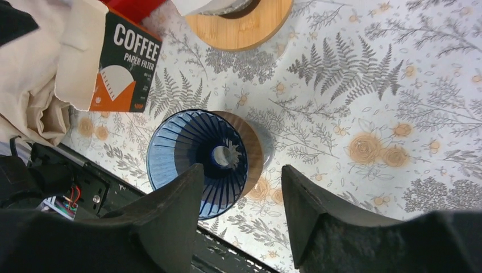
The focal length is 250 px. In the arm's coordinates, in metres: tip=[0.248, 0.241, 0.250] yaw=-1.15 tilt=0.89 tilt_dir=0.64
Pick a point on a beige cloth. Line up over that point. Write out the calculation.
Beige cloth: at (34, 112)
Going straight down, the gripper lands at: (284, 148)
Offset right in the picture ≈ -0.413 m
Offset up in the picture ≈ 0.064 m
Picture right, in the arm's axes = (cos(yaw), sin(yaw)) = (cos(-1.15), sin(-1.15)) = (0.408, -0.913)
Picture up, in the arm's axes = (-sin(yaw), cos(yaw)) = (0.913, 0.408)
Move = offset right * picture right + offset up * picture up = -0.413 * (0.408, -0.913) + 0.064 * (0.913, 0.408) = (-0.110, 0.403) m
New position = tip + move = (0.248, 0.241) + (-0.110, 0.403) = (0.138, 0.644) m
Length of the move = sqrt((-0.110)^2 + 0.403^2) = 0.418 m
Lined up already (within 0.02 m)? 0.418 >= 0.02, so no
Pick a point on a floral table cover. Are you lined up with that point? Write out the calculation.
Floral table cover: at (360, 104)
Going straight down, the gripper lands at: (284, 148)
Offset right in the picture ≈ 0.111 m
Offset up in the picture ≈ 0.064 m
Picture right, in the arm's axes = (cos(yaw), sin(yaw)) = (cos(-1.15), sin(-1.15)) = (0.408, -0.913)
Picture up, in the arm's axes = (-sin(yaw), cos(yaw)) = (0.913, 0.408)
Move = offset right * picture right + offset up * picture up = 0.111 * (0.408, -0.913) + 0.064 * (0.913, 0.408) = (0.104, -0.075) m
New position = tip + move = (0.248, 0.241) + (0.104, -0.075) = (0.352, 0.166) m
Length of the move = sqrt(0.104^2 + (-0.075)^2) = 0.128 m
Lined up (within 0.02 m)? 0.128 >= 0.02, so no
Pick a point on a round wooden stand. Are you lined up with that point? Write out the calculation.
Round wooden stand: at (236, 34)
Going straight down, the gripper lands at: (284, 148)
Offset right in the picture ≈ -0.030 m
Offset up in the picture ≈ 0.123 m
Picture right, in the arm's axes = (cos(yaw), sin(yaw)) = (cos(-1.15), sin(-1.15)) = (0.408, -0.913)
Picture up, in the arm's axes = (-sin(yaw), cos(yaw)) = (0.913, 0.408)
Move = offset right * picture right + offset up * picture up = -0.030 * (0.408, -0.913) + 0.123 * (0.913, 0.408) = (0.100, 0.078) m
New position = tip + move = (0.248, 0.241) + (0.100, 0.078) = (0.348, 0.319) m
Length of the move = sqrt(0.100^2 + 0.078^2) = 0.127 m
Lined up (within 0.02 m)? 0.127 >= 0.02, so no
